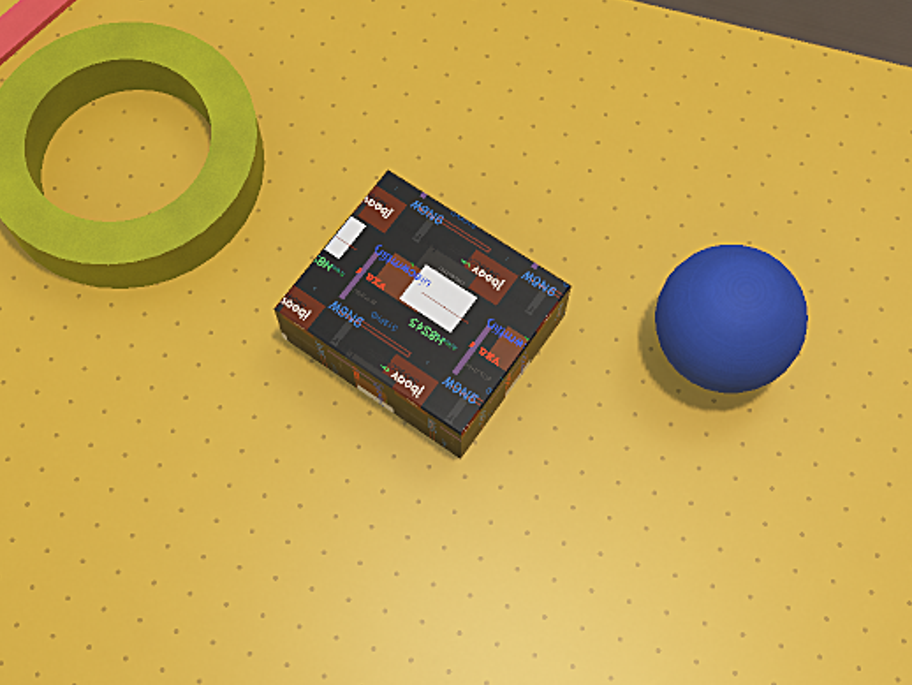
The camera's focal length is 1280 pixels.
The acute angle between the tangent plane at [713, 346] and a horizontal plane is 50°.
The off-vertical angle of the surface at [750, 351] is 43°.
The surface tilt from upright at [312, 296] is 90°.
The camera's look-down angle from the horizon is 69°.
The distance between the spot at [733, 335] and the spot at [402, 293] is 0.124 meters.
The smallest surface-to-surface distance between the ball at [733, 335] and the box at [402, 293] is 0.033 meters.
